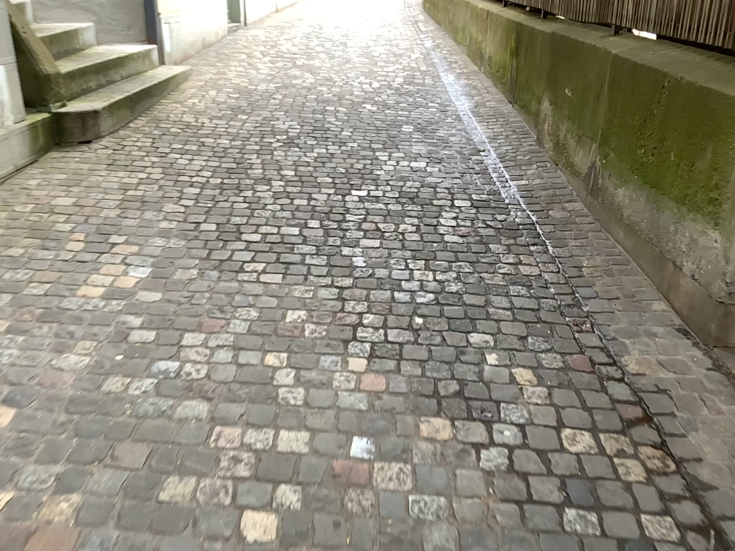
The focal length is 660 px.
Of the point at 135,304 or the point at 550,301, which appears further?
the point at 550,301

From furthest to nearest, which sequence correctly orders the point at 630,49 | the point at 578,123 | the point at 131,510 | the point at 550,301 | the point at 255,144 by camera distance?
the point at 255,144, the point at 578,123, the point at 630,49, the point at 550,301, the point at 131,510

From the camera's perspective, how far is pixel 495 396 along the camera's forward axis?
218cm

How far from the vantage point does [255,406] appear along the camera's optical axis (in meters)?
2.06

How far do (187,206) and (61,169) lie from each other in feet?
3.22

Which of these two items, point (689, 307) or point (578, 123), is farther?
point (578, 123)

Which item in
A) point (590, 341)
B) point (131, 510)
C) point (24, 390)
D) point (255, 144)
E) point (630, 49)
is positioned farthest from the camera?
point (255, 144)

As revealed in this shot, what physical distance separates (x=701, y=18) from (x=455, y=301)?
162 centimetres

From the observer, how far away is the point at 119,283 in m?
2.72

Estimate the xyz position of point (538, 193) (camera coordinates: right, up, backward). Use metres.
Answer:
(1.03, 0.49, -3.95)

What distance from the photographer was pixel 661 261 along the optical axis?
2.82 m

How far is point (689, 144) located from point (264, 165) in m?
2.51

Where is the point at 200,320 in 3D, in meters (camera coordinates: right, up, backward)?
(-0.64, -0.17, -2.51)

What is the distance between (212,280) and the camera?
2806 mm

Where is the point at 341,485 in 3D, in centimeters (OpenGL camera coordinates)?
(-7, -57, -179)

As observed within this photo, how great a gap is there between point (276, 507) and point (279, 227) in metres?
1.86

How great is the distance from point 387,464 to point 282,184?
7.77 feet

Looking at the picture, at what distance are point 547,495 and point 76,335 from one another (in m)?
1.68

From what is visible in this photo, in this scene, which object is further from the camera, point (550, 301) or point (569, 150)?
point (569, 150)

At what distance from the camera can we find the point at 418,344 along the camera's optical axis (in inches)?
96.4

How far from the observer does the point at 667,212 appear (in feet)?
9.08

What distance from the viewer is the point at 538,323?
2.63 meters

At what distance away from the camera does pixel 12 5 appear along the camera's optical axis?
156 inches
